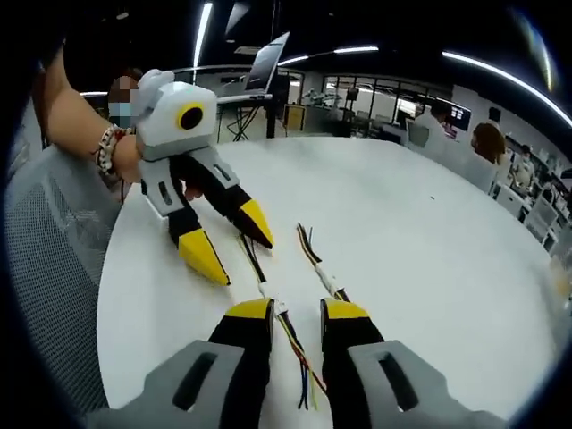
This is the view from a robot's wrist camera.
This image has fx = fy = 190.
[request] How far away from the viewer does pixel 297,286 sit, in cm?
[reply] 16.0
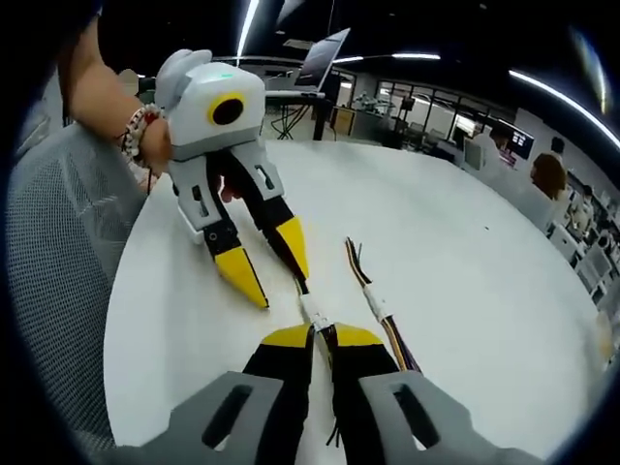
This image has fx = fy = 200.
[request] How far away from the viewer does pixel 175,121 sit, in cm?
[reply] 9.6
